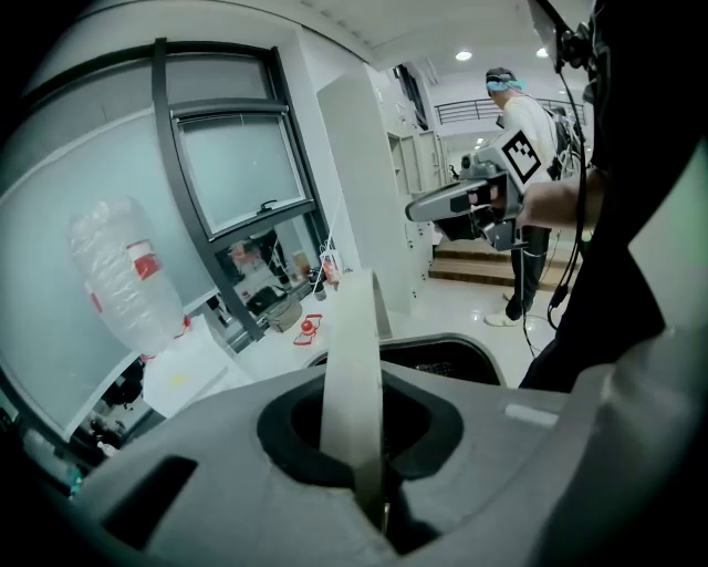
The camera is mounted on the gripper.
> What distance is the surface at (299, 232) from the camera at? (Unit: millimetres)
roughly 1514 millimetres
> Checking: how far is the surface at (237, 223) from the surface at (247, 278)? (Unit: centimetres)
roughly 44.6 centimetres
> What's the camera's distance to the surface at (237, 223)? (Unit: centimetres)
roughly 89.0 centimetres
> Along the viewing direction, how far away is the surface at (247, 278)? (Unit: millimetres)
roughly 1156 millimetres
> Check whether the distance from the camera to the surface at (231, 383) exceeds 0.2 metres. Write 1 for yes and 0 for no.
1
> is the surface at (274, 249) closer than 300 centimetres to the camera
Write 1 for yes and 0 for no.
1
